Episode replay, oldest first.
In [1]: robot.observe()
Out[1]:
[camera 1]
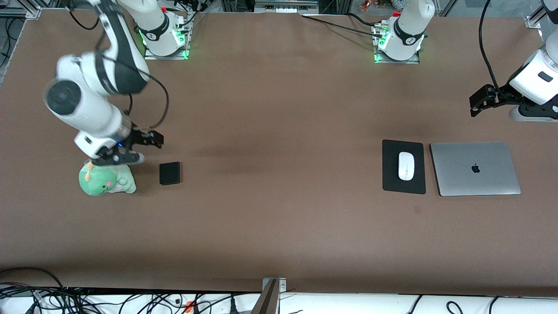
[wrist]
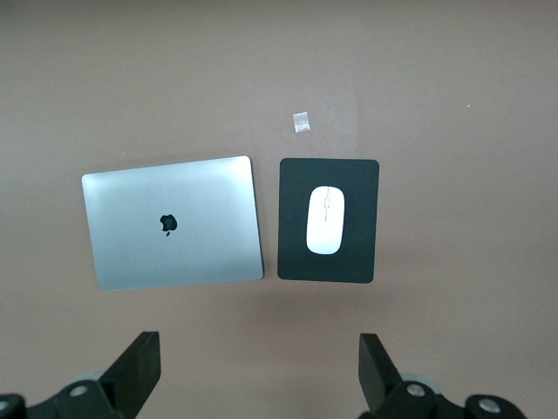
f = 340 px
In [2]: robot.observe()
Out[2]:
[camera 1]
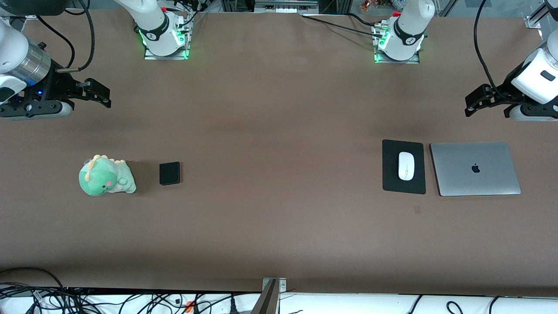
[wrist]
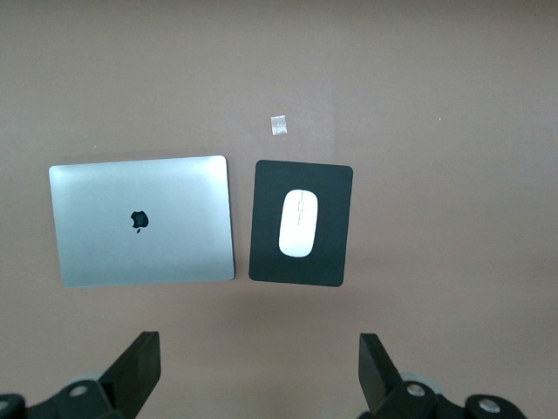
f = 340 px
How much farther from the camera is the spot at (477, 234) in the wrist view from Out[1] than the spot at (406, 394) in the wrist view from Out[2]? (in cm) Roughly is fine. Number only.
44
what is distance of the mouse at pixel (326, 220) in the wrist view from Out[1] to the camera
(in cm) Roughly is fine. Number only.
56
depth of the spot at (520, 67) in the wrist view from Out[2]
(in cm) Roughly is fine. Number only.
54
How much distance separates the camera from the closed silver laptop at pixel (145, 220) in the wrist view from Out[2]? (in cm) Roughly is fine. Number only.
57
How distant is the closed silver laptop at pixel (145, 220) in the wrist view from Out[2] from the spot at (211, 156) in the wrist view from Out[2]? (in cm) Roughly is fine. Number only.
16
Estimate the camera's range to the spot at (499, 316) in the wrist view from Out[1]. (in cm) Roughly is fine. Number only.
56
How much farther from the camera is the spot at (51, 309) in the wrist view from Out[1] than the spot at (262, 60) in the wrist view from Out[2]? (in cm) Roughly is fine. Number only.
8
